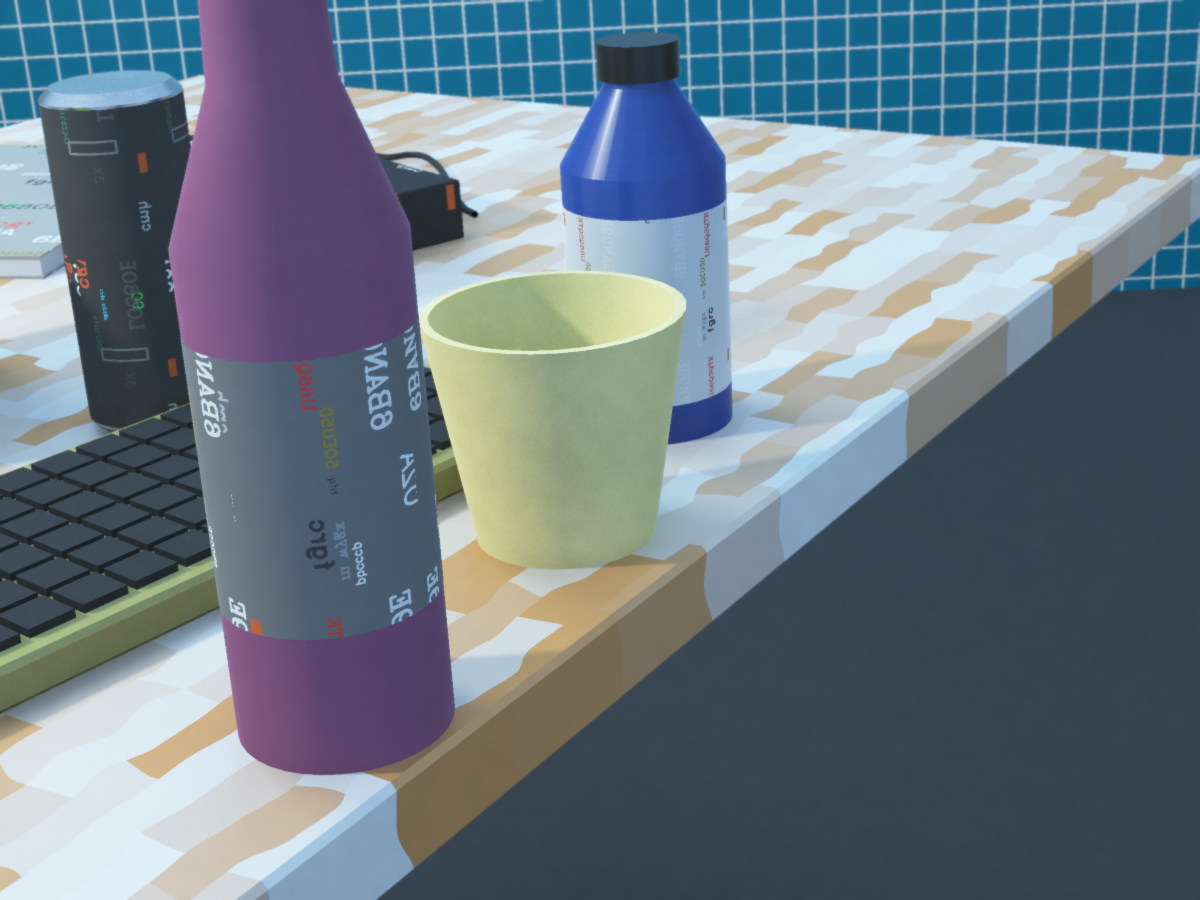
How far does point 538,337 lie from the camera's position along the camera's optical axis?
640 millimetres

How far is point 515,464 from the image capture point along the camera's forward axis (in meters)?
0.58

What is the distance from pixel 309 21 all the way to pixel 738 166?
0.67m

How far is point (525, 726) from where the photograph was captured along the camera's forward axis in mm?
535

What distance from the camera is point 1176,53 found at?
2.92 metres

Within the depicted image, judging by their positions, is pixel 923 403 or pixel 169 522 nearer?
pixel 169 522

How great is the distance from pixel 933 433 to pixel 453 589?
25.3cm

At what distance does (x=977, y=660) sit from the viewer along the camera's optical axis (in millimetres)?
1948

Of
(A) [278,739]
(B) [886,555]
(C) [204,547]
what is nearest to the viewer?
(A) [278,739]

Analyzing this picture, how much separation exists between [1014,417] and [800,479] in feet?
6.48

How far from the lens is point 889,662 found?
1.95m

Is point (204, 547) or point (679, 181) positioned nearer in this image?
point (204, 547)

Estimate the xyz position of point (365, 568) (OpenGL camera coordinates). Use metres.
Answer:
(-0.059, -0.030, -0.473)

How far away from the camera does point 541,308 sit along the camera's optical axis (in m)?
0.64

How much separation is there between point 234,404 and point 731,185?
0.63m

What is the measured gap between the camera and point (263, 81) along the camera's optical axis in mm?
438

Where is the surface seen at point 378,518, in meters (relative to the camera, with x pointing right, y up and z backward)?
(-0.056, -0.017, -0.471)
